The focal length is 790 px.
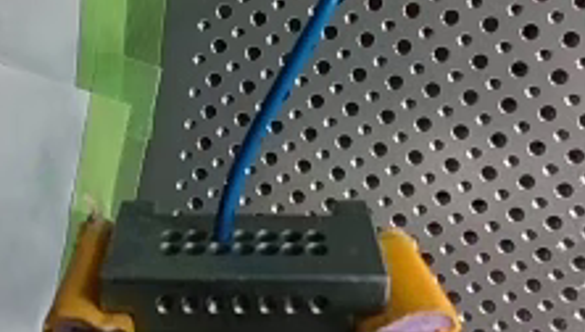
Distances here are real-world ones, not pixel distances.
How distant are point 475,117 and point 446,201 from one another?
53 mm

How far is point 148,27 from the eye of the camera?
0.446 metres

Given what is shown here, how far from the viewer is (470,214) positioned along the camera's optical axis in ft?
1.503

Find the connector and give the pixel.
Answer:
[243,256]

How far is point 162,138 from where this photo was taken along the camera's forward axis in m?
0.470

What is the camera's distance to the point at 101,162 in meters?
0.481

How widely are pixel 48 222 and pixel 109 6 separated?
15.2 cm

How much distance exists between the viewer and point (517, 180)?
1.466 ft

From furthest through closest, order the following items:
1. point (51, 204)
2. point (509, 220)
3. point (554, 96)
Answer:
point (51, 204)
point (509, 220)
point (554, 96)

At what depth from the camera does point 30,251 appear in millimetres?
517

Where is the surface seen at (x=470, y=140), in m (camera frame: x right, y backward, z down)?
(0.097, -0.443, -0.014)

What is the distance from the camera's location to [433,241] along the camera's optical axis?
1.533 feet

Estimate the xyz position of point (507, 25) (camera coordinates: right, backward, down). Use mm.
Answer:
(110, -417, -73)

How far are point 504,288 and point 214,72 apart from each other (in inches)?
8.19

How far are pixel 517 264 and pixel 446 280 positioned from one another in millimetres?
41

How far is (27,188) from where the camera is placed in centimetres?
50.1

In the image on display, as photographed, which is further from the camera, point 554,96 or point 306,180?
point 306,180
